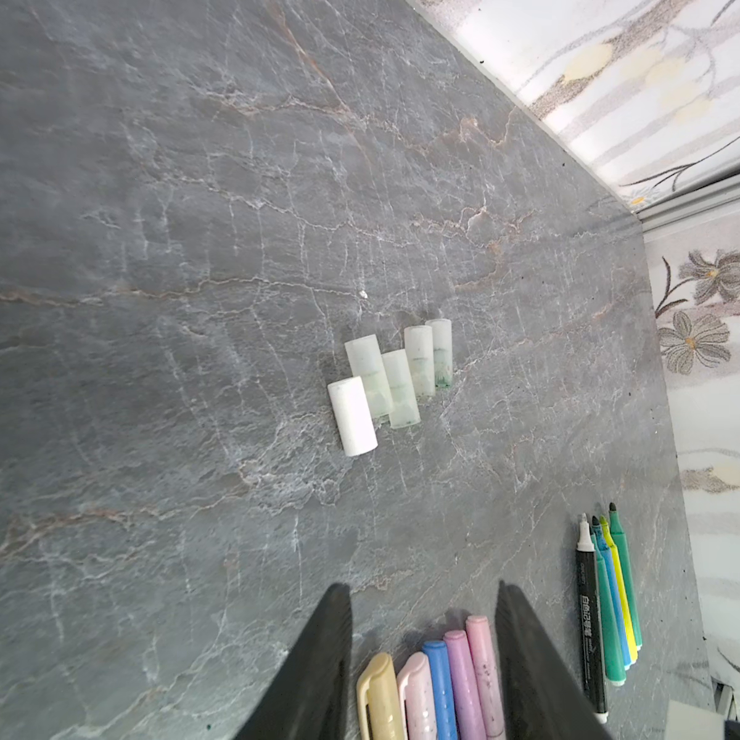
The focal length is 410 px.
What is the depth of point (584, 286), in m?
0.440
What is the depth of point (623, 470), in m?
0.449
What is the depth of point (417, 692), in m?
0.187
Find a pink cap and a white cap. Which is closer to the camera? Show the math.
Pink cap: at (469, 715), depth: about 21.0 cm
White cap: at (349, 404), depth: about 17.9 cm
Depths: 17.9 < 21.0
Closer: white cap
